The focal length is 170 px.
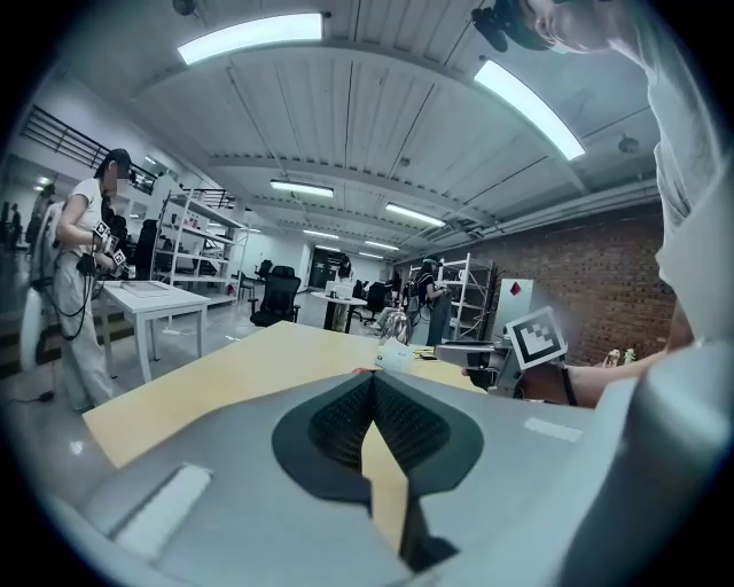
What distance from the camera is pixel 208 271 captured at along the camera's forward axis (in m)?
3.57

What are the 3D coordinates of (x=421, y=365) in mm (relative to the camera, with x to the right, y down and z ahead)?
(238, 341, 726)

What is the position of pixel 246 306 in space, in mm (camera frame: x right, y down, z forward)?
(-2953, 408, 3650)

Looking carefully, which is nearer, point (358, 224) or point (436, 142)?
point (436, 142)

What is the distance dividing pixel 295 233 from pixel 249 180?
6.840ft

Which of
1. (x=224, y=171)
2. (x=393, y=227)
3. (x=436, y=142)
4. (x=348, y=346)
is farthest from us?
(x=393, y=227)

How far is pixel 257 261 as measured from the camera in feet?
15.75

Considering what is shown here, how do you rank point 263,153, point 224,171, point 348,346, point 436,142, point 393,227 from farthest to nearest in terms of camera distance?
point 393,227 > point 224,171 > point 263,153 > point 436,142 > point 348,346

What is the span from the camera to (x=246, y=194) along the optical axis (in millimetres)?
3479

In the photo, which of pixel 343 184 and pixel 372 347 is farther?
pixel 343 184

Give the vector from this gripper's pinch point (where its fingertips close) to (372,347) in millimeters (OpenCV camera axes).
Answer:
(10, 246, 751)

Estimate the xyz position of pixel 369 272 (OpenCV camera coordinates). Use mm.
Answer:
(37, -572, 5592)

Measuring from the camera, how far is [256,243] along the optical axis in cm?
475.0

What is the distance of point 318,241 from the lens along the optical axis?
16.698ft

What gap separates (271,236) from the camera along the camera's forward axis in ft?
15.81

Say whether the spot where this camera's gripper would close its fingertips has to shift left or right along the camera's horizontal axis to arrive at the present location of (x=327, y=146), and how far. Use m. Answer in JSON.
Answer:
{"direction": "left", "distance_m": 0.582}

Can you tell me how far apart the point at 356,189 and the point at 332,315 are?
2.45 m

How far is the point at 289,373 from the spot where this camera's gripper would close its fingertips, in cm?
49.5

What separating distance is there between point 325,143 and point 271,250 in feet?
12.63

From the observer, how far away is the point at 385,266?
5610mm

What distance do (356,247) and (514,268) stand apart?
414.7cm

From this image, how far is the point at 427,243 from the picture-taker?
15.788ft

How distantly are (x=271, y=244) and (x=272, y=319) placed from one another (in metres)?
3.81

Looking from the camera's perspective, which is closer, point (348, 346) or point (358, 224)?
point (348, 346)

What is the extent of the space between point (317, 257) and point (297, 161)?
3.16 meters

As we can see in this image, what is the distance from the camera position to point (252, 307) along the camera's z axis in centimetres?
193.0

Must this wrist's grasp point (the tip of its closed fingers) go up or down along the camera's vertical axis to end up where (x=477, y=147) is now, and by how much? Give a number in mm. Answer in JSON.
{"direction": "up", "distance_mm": 1714}
